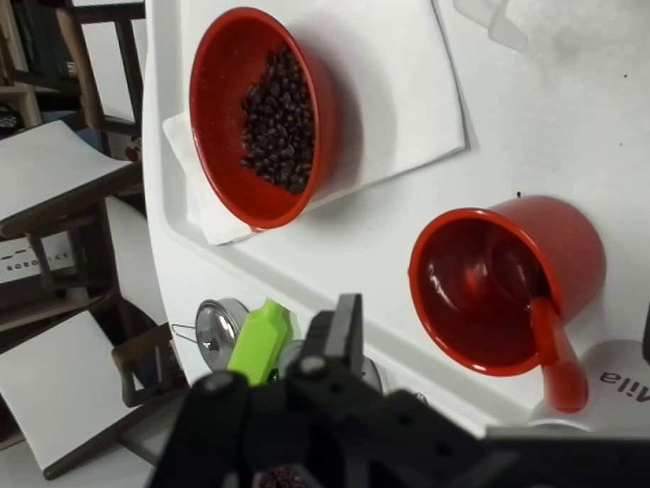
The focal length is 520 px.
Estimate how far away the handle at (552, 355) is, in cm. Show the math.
Physical span ≈ 1.2 cm
Edges: (539, 358), (573, 351)
Span in pixels = √((573 − 539)² + (358 − 351)²) = 35 px
Depth = focal length × physical span / span in pixels = 520 × 1.2 / 35 = 17.8 cm
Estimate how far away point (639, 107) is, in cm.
27.0
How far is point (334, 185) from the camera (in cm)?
41.5
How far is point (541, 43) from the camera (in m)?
0.29
